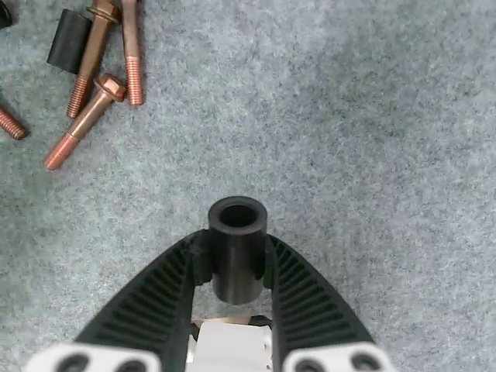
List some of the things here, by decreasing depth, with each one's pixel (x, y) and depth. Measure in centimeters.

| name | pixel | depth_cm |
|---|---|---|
| copper hex bolt | [130, 32] | 21.7 |
| copper hex bolt | [110, 90] | 21.6 |
| copper hex bolt | [105, 14] | 21.0 |

